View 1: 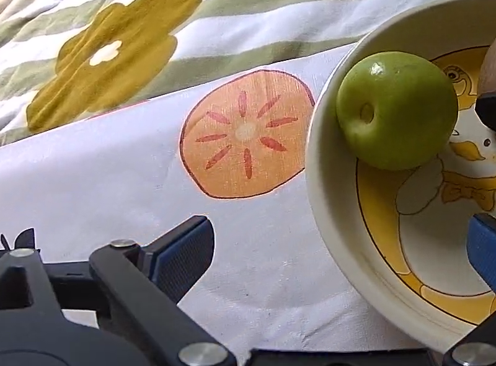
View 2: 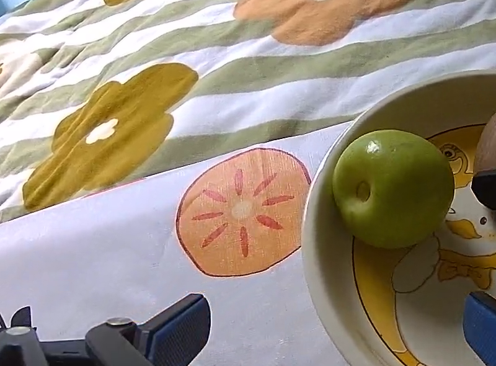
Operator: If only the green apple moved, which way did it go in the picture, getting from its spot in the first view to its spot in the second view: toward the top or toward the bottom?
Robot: Toward the bottom
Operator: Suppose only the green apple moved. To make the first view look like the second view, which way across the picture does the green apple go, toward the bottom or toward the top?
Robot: Toward the bottom
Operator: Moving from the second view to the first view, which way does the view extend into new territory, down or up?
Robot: Down
